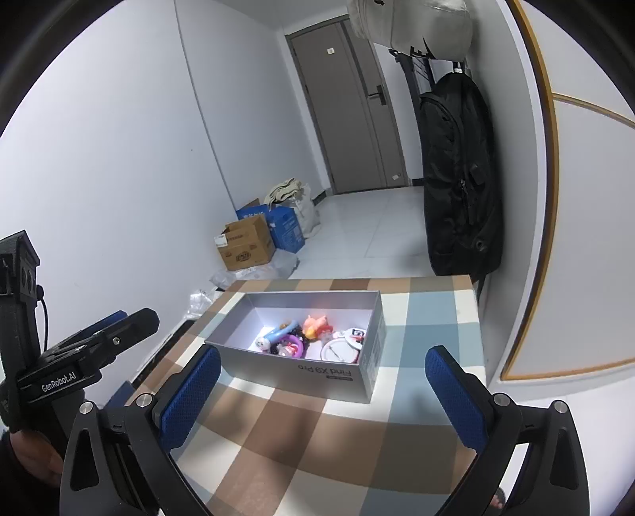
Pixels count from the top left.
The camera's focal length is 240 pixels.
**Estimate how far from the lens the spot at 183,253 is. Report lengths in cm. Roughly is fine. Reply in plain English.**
Maybe 109 cm.

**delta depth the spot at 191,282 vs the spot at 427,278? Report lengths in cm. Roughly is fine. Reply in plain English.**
About 80 cm further away.

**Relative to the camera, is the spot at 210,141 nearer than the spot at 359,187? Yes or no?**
yes

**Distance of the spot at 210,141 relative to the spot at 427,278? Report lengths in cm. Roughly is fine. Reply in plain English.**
My estimate is 144 cm.

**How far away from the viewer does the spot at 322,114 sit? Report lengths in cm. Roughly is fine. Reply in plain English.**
That's 214 cm.

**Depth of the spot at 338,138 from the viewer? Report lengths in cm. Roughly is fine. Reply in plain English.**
Approximately 225 cm.

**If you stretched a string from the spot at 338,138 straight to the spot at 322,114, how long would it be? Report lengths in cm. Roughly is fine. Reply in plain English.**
32 cm or so.

